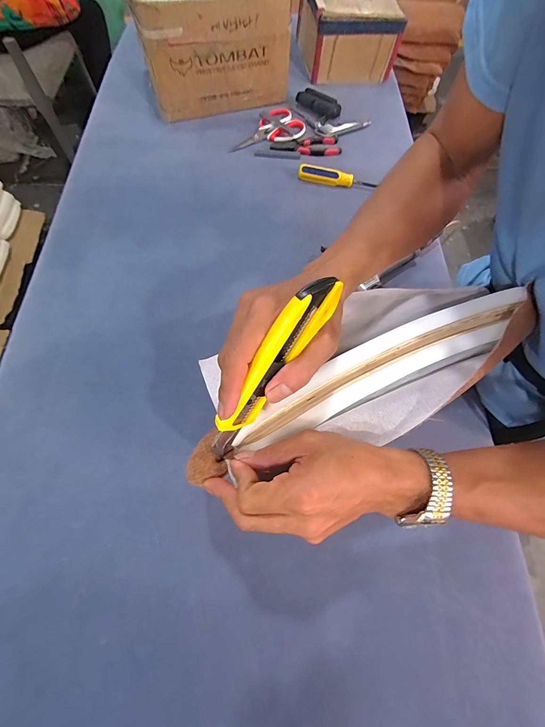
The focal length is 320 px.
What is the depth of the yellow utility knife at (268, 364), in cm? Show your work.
Edge pixels: (338, 279), (212, 448)
True size across the view ≈ 15.8 cm
Size in the image = √((338 - 212)² + (448 - 279)²) = 211 px
Distance = focal length × true size / size in the image = 320 × 15.8 / 211 = 24.0 cm
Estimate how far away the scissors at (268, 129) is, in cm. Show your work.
Edge pixels: (234, 146), (304, 133)
True size across the view ≈ 15.8 cm
Size in the image = √((304 - 234)² + (146 - 133)²) = 71 px
Distance = focal length × true size / size in the image = 320 × 15.8 / 71 = 71.2 cm
